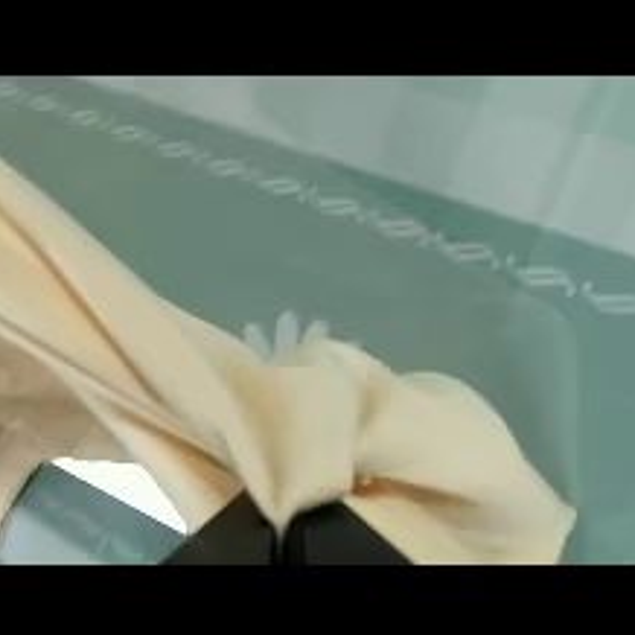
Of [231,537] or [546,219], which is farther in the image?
[546,219]

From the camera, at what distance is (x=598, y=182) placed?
0.312m

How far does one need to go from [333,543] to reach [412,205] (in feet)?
0.770

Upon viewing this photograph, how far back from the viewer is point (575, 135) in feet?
1.025

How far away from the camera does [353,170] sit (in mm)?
354

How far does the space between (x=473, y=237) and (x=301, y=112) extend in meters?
0.113

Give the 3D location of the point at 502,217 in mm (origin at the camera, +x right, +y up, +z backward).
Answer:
(88, 48, -330)

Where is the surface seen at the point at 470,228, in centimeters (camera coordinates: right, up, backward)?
(7.5, 4.3, -33.6)

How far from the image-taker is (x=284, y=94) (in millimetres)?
363

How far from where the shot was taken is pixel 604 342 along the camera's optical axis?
315mm

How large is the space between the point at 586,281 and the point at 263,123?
185 millimetres

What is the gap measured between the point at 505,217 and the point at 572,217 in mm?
29

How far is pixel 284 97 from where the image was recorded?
0.363 m

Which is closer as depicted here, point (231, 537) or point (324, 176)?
point (231, 537)

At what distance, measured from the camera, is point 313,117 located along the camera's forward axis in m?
0.359

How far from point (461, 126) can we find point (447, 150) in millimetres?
12

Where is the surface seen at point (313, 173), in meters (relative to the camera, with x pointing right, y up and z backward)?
(-0.003, 0.077, -0.361)

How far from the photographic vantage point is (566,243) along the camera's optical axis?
0.320 metres

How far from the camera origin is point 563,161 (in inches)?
12.43

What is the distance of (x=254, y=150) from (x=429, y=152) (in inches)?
3.76

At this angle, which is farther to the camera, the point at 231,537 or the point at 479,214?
the point at 479,214
